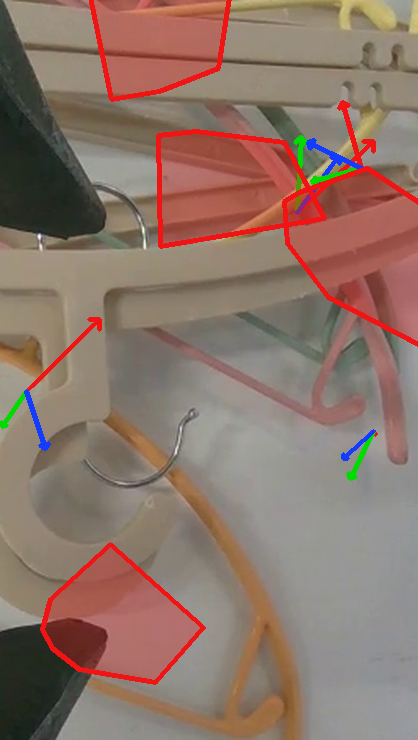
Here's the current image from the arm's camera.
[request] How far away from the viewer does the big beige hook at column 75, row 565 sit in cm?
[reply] approximately 28.3 centimeters
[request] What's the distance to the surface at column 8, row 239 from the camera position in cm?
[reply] approximately 29.6 centimeters
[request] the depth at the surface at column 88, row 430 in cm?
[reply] approximately 29.7 centimeters
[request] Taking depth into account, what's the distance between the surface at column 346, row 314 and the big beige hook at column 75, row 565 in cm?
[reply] approximately 18.5 centimeters
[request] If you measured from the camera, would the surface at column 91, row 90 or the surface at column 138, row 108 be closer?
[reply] the surface at column 91, row 90
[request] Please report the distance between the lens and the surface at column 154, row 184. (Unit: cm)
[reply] approximately 33.1 centimeters
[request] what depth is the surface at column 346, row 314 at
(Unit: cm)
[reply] approximately 35.6 centimeters
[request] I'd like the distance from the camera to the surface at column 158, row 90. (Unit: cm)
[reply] approximately 29.3 centimeters
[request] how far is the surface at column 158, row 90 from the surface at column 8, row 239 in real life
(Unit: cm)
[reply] approximately 8.9 centimeters
